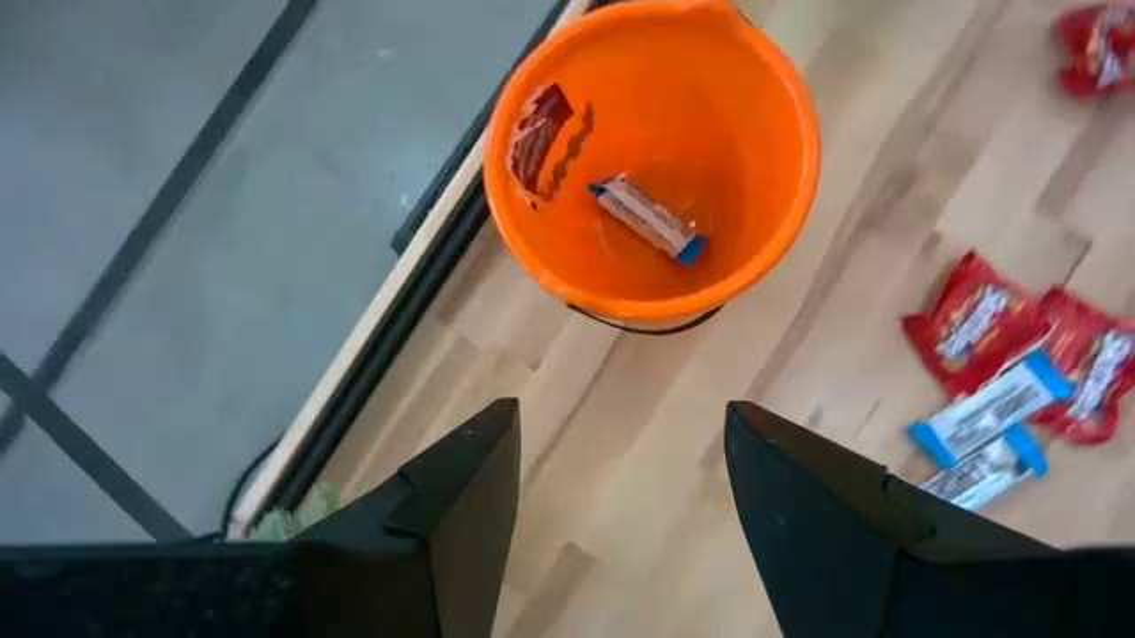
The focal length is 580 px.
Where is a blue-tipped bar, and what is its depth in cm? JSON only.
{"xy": [648, 218], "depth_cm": 39.3}
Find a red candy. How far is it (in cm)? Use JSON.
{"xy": [541, 132], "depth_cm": 33.9}
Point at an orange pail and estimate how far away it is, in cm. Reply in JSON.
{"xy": [655, 162], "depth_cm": 40.2}
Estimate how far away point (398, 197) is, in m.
1.366
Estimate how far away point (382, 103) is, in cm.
140.0
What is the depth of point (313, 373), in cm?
135.6
